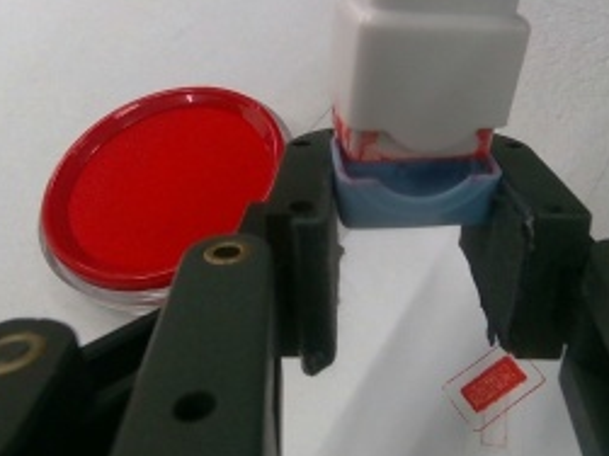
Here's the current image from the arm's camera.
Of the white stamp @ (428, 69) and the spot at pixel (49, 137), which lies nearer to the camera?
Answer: It's the white stamp @ (428, 69).
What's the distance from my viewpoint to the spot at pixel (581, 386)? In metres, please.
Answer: Depth: 0.072 metres.
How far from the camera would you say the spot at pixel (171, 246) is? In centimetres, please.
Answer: Roughly 15.4 centimetres.
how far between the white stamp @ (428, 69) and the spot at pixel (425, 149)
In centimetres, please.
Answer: 1.3 centimetres or so.
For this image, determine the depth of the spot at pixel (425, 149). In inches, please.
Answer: It's roughly 3.3 inches from the lens.
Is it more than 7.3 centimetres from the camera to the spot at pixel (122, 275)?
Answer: Yes
